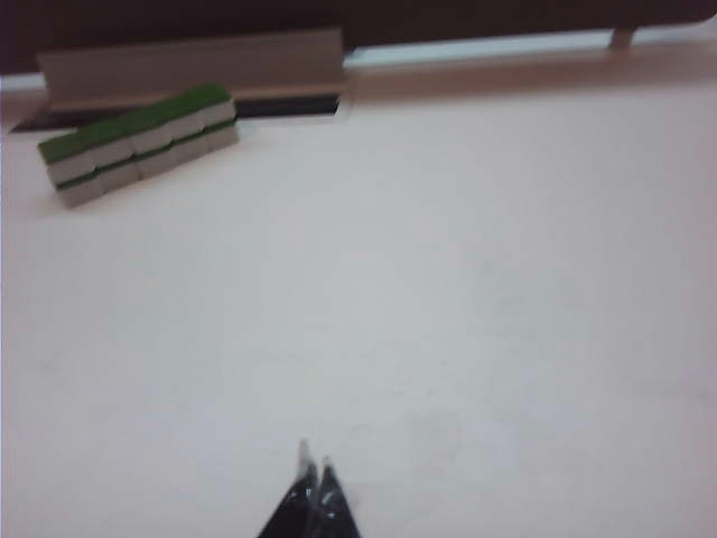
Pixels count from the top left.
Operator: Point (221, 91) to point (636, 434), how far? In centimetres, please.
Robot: Close to 43.3 cm.
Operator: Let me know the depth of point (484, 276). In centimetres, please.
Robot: Roughly 32.0 cm.
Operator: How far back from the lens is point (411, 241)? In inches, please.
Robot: The camera is 13.9 in from point (411, 241).
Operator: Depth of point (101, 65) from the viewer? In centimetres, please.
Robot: Roughly 60.7 cm.
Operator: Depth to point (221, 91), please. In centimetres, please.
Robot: The camera is 48.2 cm from point (221, 91).
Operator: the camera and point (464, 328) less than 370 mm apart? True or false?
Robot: True.
